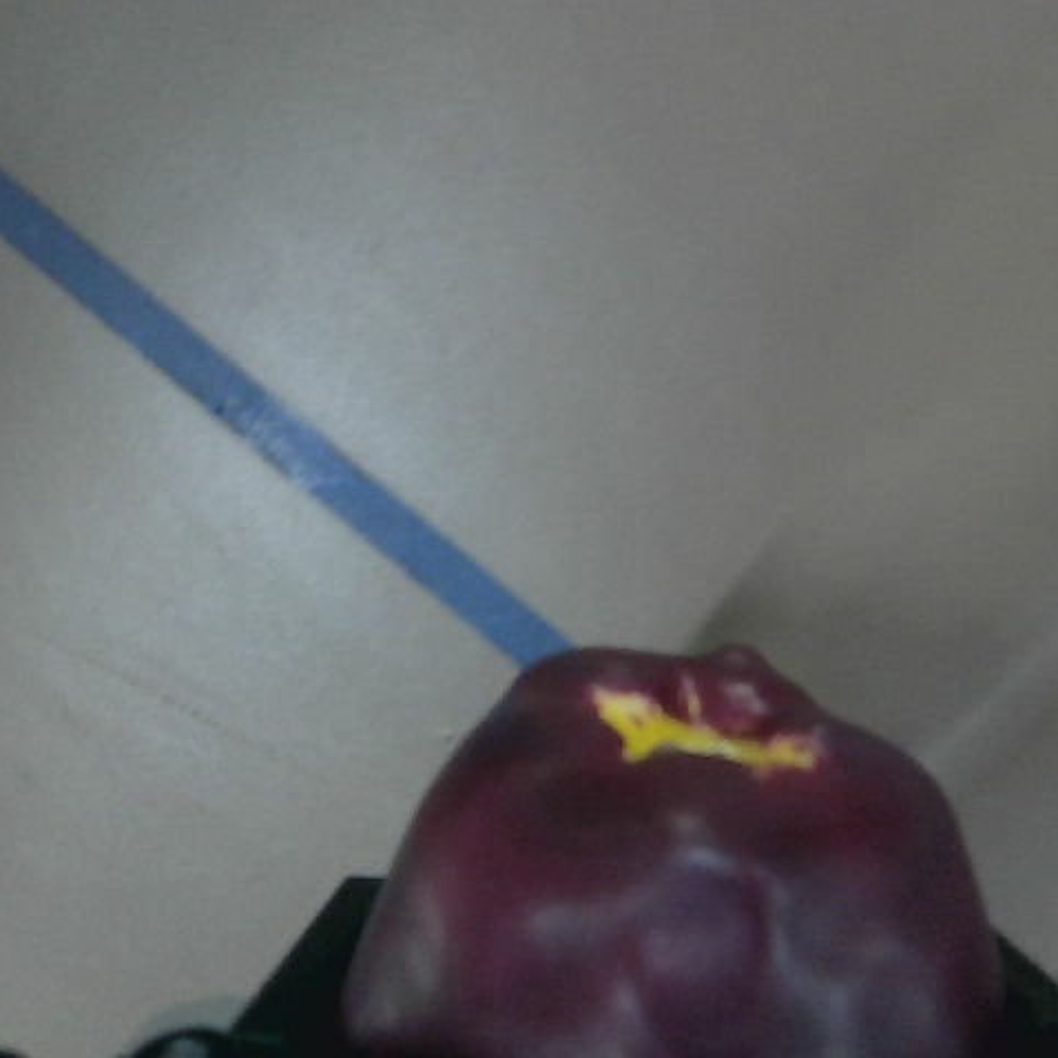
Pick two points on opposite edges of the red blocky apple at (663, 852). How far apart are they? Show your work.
Physical span: about 7.5 cm
Edges: (399, 852), (963, 852)
Apparent span = 963 - 399 = 564 px
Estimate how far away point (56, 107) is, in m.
0.182
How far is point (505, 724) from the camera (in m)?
0.147
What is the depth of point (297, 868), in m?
0.202
